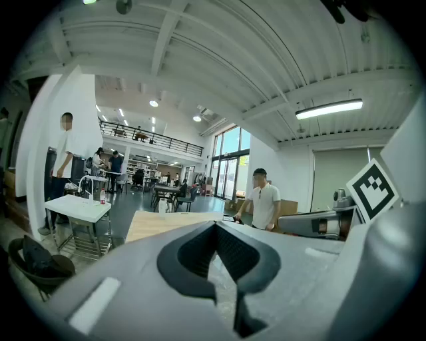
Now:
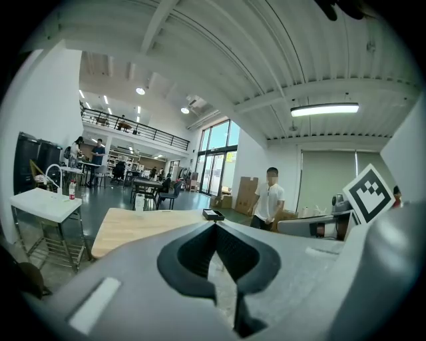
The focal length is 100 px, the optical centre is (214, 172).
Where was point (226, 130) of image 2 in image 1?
[238, 134]
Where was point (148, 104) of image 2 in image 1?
[162, 114]
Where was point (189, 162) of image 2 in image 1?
[204, 167]
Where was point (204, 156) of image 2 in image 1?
[218, 161]
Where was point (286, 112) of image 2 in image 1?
[292, 116]
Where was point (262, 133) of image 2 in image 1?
[272, 136]
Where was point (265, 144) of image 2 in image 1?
[276, 147]
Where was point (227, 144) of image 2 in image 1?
[239, 149]
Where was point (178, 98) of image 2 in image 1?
[190, 107]
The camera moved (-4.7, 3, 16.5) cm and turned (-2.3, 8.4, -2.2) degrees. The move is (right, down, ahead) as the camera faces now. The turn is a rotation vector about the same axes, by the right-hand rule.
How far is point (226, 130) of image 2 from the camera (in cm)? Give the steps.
Same point in image 1: (238, 134)
Lens distortion: small
Without the rotation = (238, 134) rotated by (2.3, -8.4, 2.2) degrees = (225, 131)
Shift in x = 225 - 226 = -1 px, too small to triangulate
Estimated depth ≈ 506.6 cm
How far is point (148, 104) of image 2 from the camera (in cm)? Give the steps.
Same point in image 1: (162, 114)
Lens distortion: too large to triangulate
Estimated depth ≈ 488.0 cm
